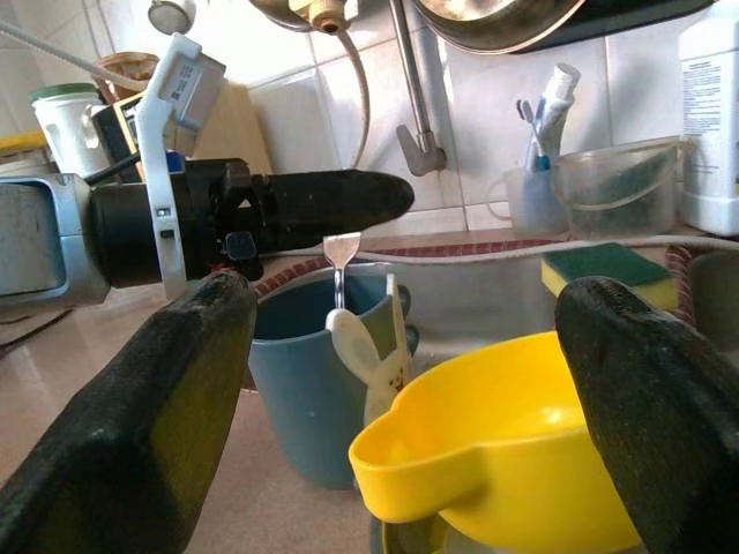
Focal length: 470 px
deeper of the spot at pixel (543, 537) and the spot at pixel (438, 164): spot at pixel (438, 164)
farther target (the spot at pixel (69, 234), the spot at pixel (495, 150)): spot at pixel (495, 150)
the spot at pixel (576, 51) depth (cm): 53.0
